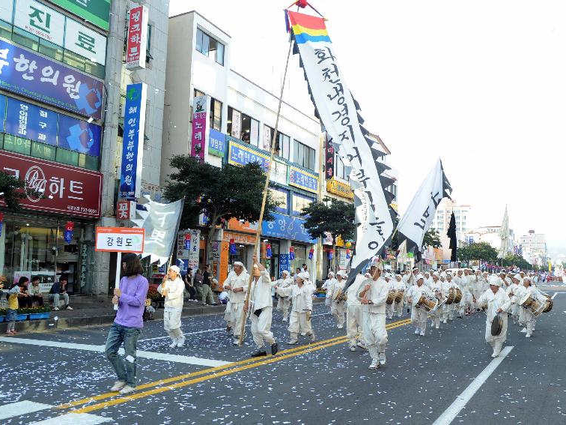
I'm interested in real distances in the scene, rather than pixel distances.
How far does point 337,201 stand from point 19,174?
21.2 metres

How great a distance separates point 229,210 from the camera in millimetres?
24739

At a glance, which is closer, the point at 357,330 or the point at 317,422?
the point at 317,422

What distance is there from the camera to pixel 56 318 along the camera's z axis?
1480cm

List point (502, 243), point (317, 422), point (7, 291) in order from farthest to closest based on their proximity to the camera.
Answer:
point (502, 243), point (7, 291), point (317, 422)

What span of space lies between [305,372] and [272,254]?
31709mm

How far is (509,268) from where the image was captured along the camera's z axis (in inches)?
1226

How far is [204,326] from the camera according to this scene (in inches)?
636

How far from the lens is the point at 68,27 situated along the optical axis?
76.1ft

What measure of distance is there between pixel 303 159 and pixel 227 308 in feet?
102

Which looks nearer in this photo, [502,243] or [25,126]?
[25,126]

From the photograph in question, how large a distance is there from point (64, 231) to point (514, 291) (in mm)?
18041

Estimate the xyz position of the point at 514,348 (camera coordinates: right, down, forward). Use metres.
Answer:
(5.22, 3.05, 12.25)

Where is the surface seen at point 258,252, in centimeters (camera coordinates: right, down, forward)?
(-170, 283, 3840)

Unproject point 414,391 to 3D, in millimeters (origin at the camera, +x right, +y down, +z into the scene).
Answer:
(1808, 2461, 7503)

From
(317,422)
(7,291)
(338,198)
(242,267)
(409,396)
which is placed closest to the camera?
(317,422)

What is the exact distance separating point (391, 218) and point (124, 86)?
19491mm

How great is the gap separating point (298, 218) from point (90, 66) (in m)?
21.4

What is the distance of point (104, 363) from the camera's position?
9.28 metres

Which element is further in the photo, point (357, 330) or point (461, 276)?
point (461, 276)

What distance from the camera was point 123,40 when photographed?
84.6 ft

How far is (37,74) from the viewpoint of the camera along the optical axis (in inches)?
849

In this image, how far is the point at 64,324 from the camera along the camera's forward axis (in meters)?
15.2
